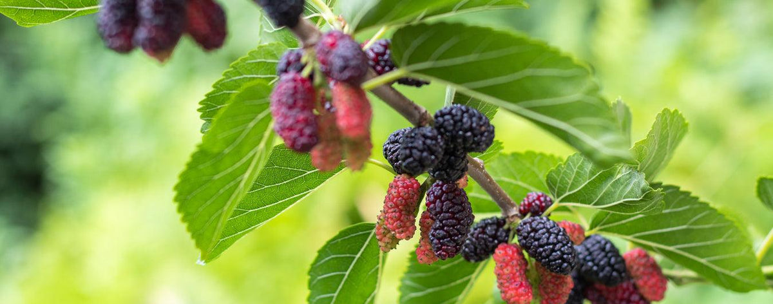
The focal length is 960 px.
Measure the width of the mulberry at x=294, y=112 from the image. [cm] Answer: 1.2
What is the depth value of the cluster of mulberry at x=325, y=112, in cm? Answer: 28.9
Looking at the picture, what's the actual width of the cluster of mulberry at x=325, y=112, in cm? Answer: 2.7
